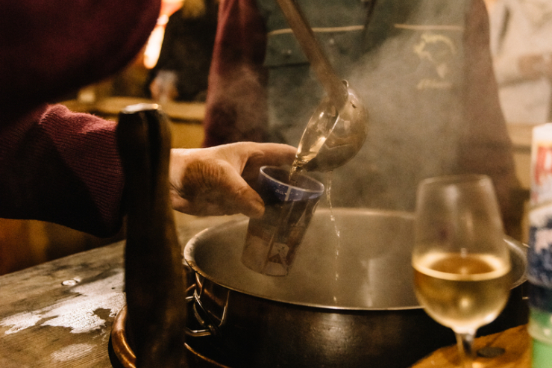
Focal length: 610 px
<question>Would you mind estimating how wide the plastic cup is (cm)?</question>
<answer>6 centimetres</answer>
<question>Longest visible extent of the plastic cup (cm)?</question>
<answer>11 centimetres</answer>
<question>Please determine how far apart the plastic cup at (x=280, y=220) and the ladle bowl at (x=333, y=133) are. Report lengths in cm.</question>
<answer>10 centimetres</answer>
